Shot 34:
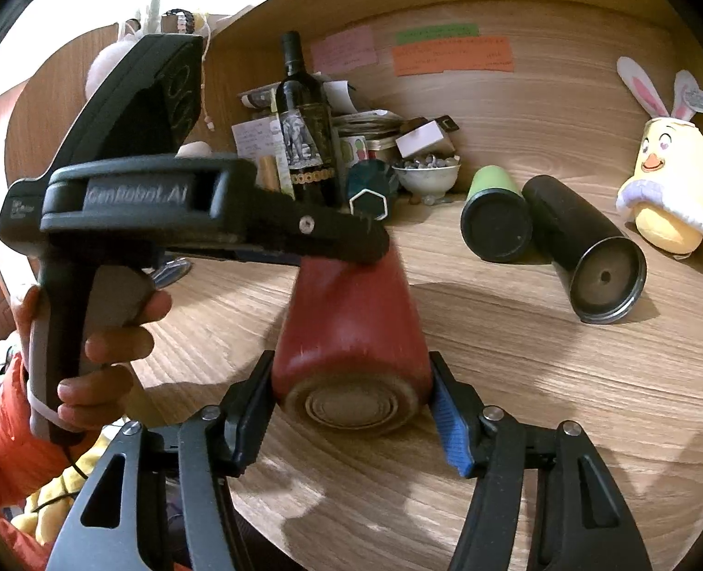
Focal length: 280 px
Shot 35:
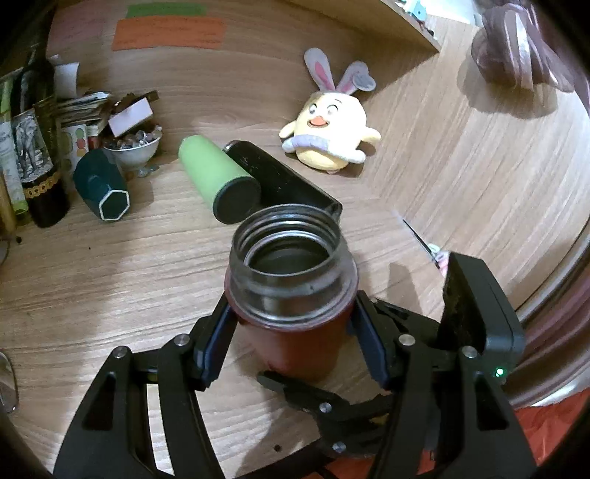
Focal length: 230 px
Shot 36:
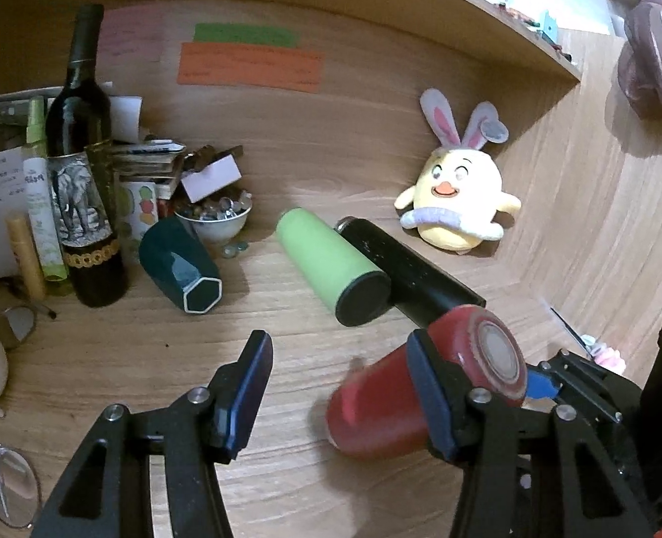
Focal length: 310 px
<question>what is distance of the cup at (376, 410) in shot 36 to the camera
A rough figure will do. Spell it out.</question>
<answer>Fourteen centimetres.</answer>
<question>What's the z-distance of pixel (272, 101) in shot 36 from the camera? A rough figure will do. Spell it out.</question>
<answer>Thirty-nine centimetres.</answer>
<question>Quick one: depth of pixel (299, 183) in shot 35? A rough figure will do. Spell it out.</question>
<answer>Twenty-eight centimetres.</answer>
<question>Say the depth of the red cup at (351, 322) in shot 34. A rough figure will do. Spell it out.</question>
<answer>Nine centimetres.</answer>
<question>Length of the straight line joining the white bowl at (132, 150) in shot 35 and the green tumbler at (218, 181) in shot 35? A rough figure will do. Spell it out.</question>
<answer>Seventeen centimetres.</answer>
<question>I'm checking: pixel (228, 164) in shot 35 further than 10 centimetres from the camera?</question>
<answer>Yes.</answer>
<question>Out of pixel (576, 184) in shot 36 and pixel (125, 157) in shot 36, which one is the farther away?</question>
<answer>Pixel (576, 184) in shot 36.</answer>
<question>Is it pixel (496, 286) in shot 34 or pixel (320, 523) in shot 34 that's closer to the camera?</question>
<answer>Pixel (320, 523) in shot 34.</answer>
